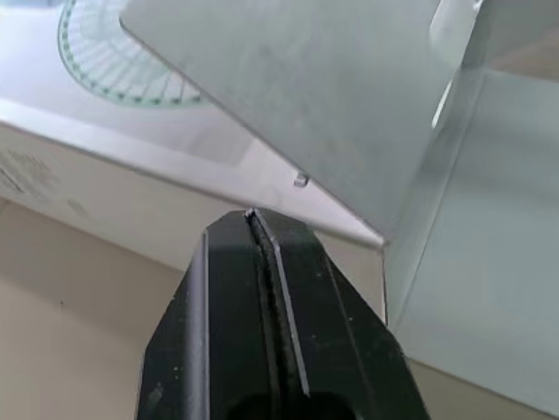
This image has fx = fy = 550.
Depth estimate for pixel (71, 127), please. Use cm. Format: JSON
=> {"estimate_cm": 16.8}
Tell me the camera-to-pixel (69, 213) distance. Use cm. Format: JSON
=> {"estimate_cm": 22.6}
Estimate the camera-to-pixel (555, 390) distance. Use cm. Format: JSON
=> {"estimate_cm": 18.8}
